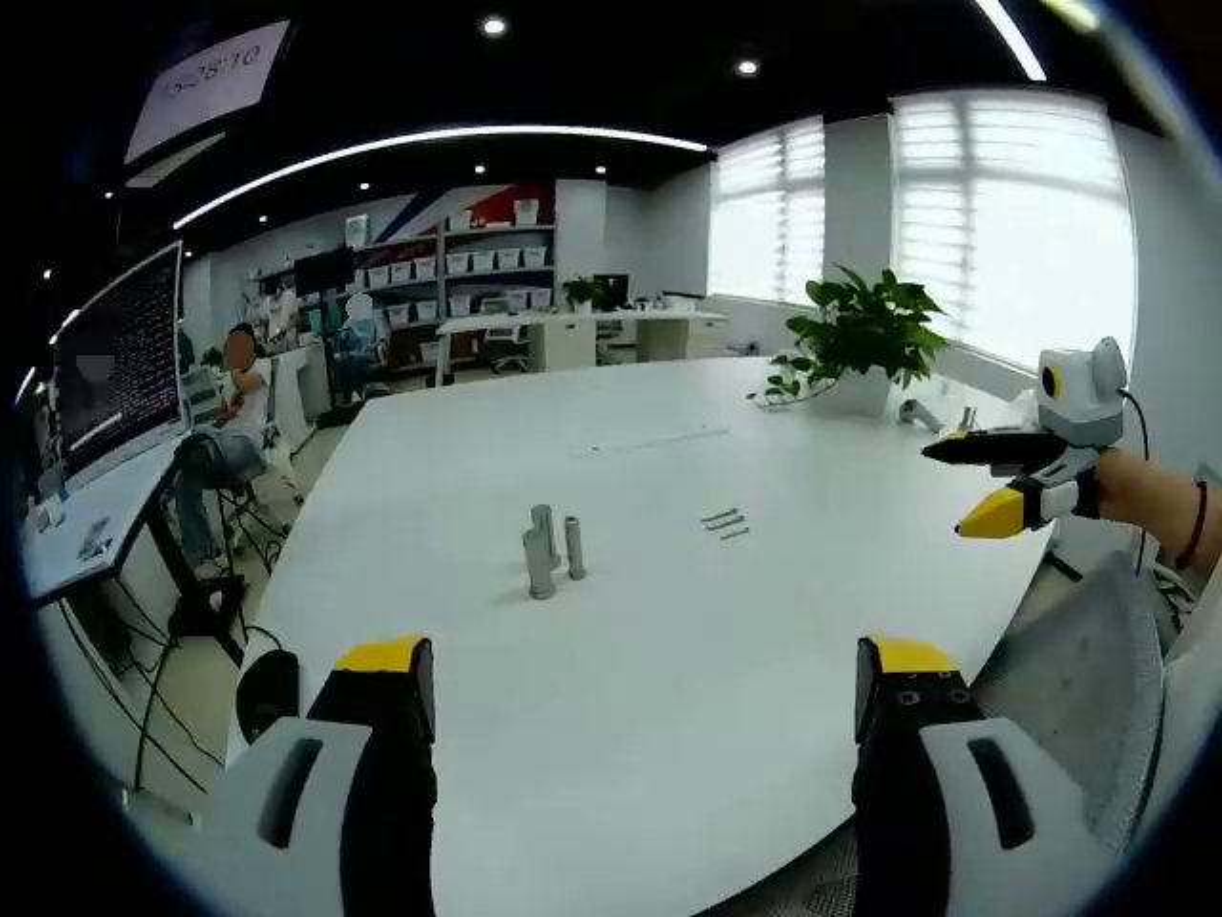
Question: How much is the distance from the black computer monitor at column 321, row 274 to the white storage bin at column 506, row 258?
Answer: Roughly 96.5 in in a straight line.

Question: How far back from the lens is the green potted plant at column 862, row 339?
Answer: I'd estimate 30.7 in.

